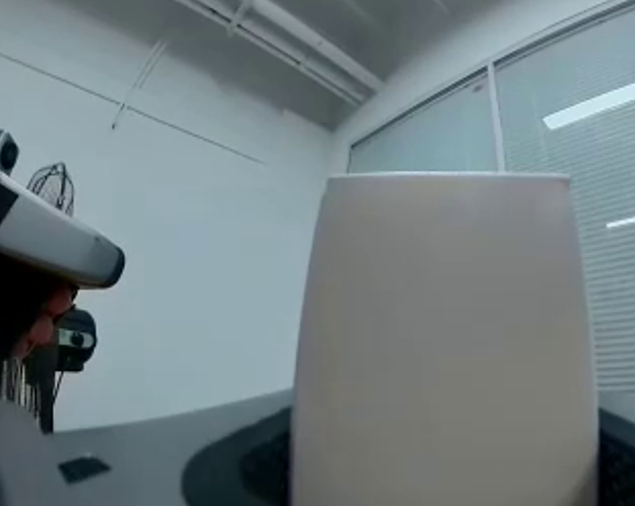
Q1. From where this photo was taken, how far away is the point at <295, 74> (meters)?
A1. 2.32

Q2. The point at <156, 158>: more than 0.87 m from the lens or not? True or false?
A2. true

Q3. Let me check the distance from the folder at <442, 394> to the point at <576, 170>. Report lengths in meters.
A3. 1.11

Q4. What distance separates the folder at <442, 394> from the camera (meters)?
A4. 0.06

Q5. How far from the point at <164, 258> is the point at <295, 74> (meters)?
A5. 1.64

Q6. From where this photo was taken, how far away is the point at <576, 170> (meters)?
A6. 0.75

Q7. Camera distance of the point at <164, 258> (meters)?
A7. 1.69

